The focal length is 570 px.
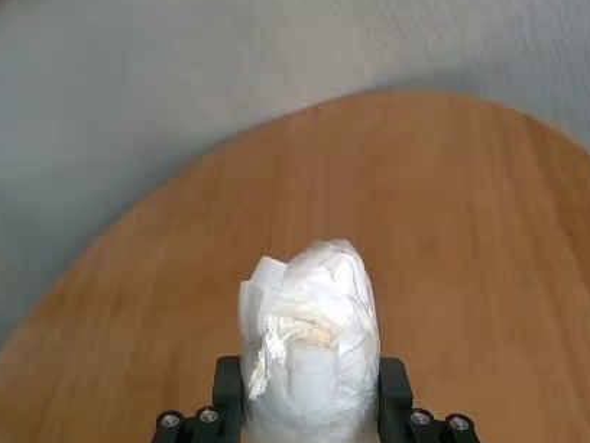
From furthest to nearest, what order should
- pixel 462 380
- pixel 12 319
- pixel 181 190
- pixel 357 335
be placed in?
1. pixel 12 319
2. pixel 181 190
3. pixel 462 380
4. pixel 357 335

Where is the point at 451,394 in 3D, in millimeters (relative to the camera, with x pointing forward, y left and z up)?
(271, -74, -82)

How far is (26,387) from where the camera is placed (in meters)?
0.50

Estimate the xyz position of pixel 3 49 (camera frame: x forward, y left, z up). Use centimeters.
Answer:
(60.7, 31.8, 18.7)

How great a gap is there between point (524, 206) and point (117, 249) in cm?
40.1

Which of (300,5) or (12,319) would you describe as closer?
(300,5)

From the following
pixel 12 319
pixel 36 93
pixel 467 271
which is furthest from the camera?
pixel 12 319

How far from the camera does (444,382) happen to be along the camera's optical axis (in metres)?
0.28

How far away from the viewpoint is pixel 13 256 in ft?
3.41

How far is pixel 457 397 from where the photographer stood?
269 mm

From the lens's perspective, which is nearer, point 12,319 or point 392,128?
point 392,128

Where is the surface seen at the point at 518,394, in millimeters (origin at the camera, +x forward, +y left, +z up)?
(254, -98, -76)

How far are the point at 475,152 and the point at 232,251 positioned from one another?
0.652 feet

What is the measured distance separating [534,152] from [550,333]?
0.12 m

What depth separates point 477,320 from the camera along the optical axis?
0.952ft

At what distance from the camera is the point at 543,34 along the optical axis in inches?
16.70

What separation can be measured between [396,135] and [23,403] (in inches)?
15.23

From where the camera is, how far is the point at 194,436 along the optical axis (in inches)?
5.46

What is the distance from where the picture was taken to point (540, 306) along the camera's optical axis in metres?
0.28

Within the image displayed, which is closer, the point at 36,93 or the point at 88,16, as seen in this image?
the point at 88,16

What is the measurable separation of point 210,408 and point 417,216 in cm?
24.2

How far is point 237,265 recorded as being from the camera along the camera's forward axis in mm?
440

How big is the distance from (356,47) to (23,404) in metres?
0.42
